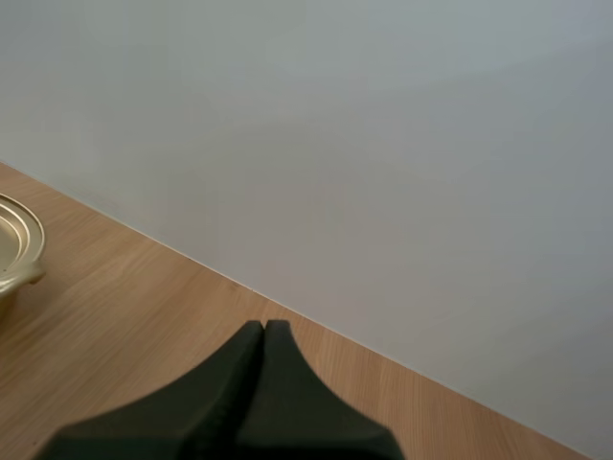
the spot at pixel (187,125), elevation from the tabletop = 0.169 meters
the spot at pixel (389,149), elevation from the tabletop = 0.242 meters
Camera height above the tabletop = 0.316 meters
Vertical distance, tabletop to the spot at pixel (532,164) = 0.289 meters
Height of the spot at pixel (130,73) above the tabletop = 0.194 meters
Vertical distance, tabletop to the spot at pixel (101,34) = 0.218 meters
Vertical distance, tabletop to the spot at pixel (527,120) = 0.319 meters
